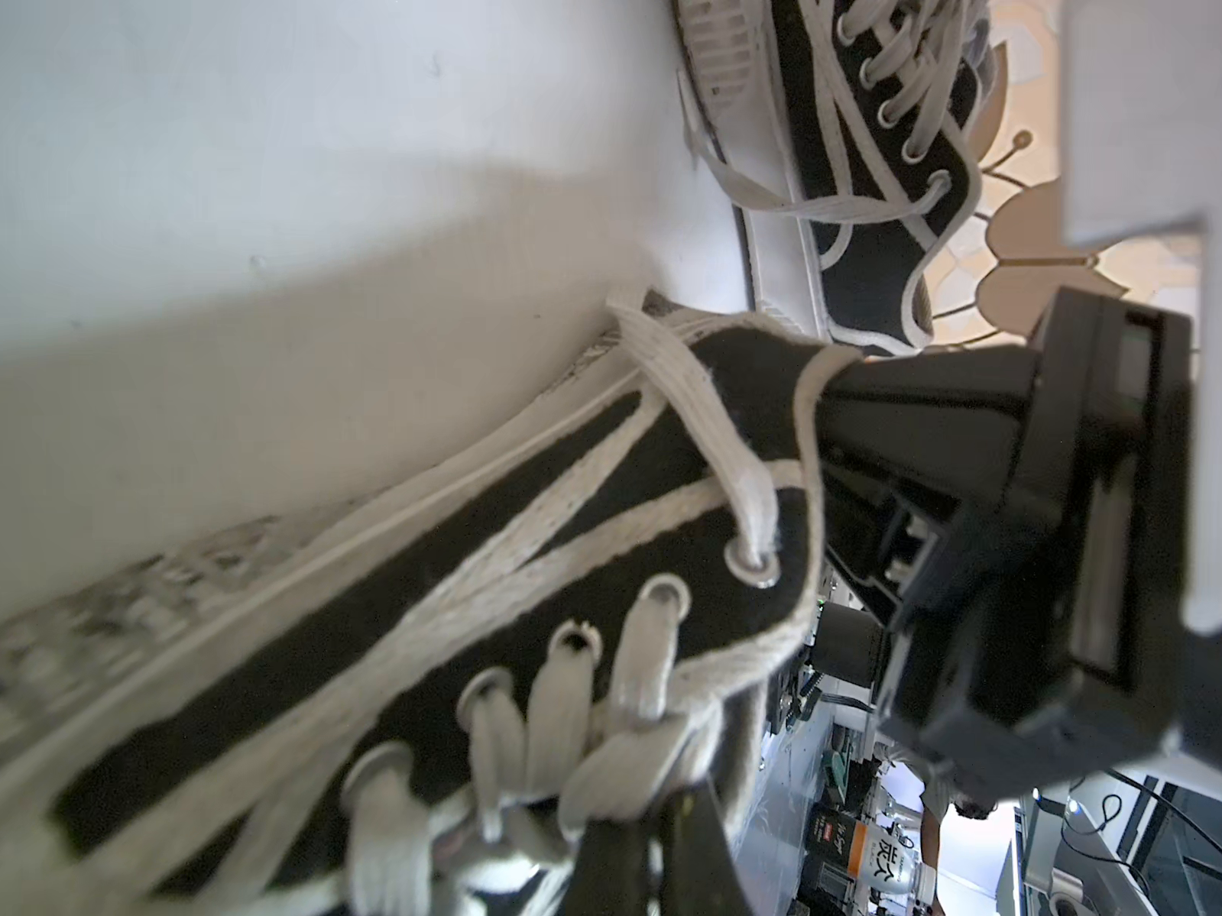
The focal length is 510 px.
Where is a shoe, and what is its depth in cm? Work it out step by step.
Location: (833, 100)
Edges: (715, 177), (980, 177)
Apparent size = 980 - 715 = 265 px
Actual size ≈ 9.2 cm
Depth = focal length · actual size / apparent size = 510 · 9.2 / 265 = 17.7 cm
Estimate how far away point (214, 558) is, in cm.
7.7
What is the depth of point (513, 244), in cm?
12.1
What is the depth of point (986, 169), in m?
0.57
